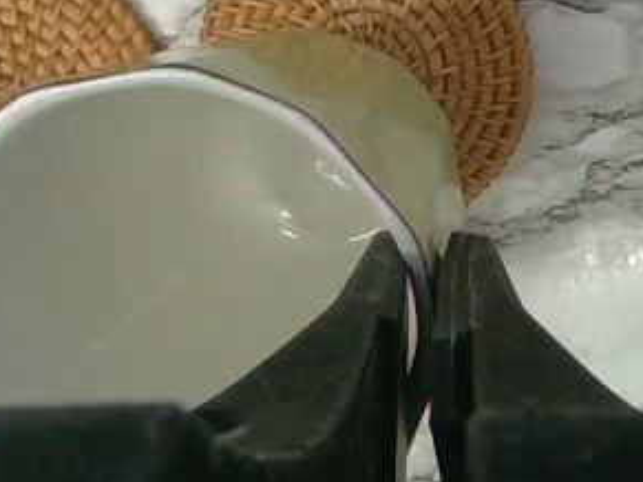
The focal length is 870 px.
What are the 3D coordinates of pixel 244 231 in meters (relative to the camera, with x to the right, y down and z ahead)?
(-0.016, -0.003, 0.197)

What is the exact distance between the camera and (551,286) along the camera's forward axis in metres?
0.266

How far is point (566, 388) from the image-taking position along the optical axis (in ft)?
0.265

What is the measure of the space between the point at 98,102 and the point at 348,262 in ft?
0.254

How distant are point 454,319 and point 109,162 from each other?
8.5cm

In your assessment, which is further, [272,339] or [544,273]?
[544,273]

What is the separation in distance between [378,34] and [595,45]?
64 millimetres

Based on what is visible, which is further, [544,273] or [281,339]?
[544,273]

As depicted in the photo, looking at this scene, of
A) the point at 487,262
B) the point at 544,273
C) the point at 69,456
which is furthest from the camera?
the point at 544,273

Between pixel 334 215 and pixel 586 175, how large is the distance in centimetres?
9.3

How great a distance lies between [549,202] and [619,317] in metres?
0.043

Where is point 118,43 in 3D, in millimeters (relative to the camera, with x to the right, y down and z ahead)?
(-60, -60, 269)

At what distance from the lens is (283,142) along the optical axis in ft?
0.634

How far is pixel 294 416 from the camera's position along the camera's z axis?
0.254 ft

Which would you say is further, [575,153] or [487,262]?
[575,153]

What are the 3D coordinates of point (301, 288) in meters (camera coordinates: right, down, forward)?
(-0.004, 0.010, 0.198)

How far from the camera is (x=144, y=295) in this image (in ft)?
0.589

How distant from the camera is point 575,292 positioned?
265 millimetres

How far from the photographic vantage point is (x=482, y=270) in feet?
0.394

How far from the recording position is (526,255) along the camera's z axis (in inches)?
10.43

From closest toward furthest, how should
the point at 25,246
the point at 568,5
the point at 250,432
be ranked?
the point at 250,432, the point at 25,246, the point at 568,5

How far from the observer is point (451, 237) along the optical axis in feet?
0.458

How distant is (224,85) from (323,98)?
0.088 ft
